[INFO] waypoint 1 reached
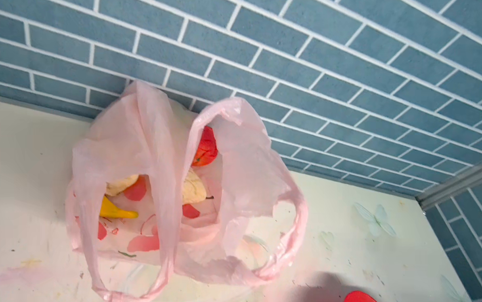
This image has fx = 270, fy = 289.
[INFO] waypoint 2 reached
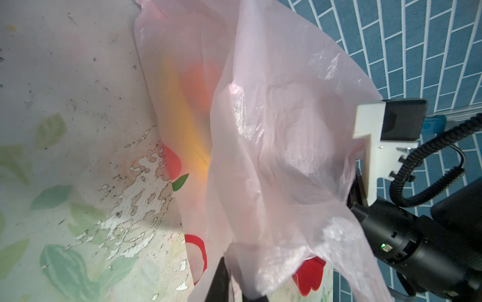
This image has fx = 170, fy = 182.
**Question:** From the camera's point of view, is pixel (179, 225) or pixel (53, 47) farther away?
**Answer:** It's pixel (179, 225).

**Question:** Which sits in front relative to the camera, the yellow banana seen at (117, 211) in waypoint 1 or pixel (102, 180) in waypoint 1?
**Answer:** Pretty sure it's pixel (102, 180) in waypoint 1.

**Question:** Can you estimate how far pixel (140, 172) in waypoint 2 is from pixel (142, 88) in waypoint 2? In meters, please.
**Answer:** It's about 0.096 m.

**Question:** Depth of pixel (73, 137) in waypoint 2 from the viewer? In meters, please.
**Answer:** It's about 0.160 m away.

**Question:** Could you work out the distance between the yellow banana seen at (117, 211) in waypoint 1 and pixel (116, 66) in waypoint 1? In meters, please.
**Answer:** Estimated: 0.223 m.

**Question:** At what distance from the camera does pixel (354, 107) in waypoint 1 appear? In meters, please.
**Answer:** It's 0.611 m away.

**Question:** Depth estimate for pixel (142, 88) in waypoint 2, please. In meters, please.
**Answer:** Approximately 0.207 m.

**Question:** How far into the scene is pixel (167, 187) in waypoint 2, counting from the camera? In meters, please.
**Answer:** I'd estimate 0.219 m.

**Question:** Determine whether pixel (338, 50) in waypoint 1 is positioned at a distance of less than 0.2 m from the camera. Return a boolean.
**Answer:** false

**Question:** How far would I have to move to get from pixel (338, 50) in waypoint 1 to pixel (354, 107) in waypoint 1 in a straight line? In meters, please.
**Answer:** The distance is about 0.145 m.

